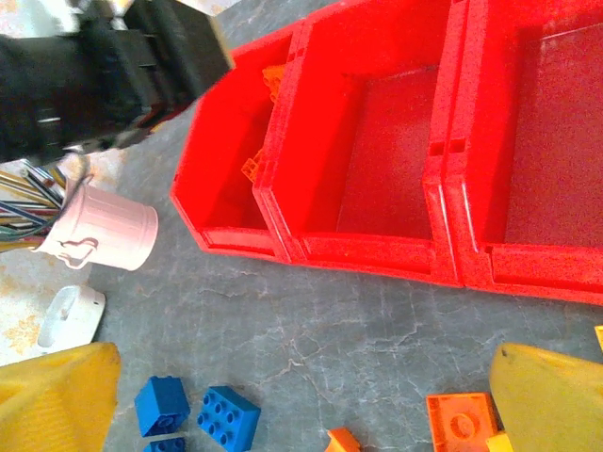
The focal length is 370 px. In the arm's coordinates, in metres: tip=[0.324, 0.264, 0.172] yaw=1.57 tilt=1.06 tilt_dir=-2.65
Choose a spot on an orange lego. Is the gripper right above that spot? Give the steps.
Orange lego: at (462, 418)
Spot straight below the gripper: (485, 375)
Error right in the image ≈ -0.013 m
Error up in the image ≈ -0.021 m
Image right, in the arm's axes = (cos(yaw), sin(yaw)) = (cos(1.57), sin(1.57)) = (0.001, 1.000)
Image up, in the arm's axes = (-sin(yaw), cos(yaw)) = (-1.000, 0.001)
Move = error right × image right + error up × image up = -0.013 × (0.001, 1.000) + (-0.021) × (-1.000, 0.001) = (0.021, -0.013) m
Goal = tip + move = (0.324, 0.264) + (0.021, -0.013) = (0.345, 0.251) m
Length of the move = √(0.021² + (-0.013)²) = 0.025 m
Lined up (within 0.02 m)? 0.025 ≥ 0.02, so no
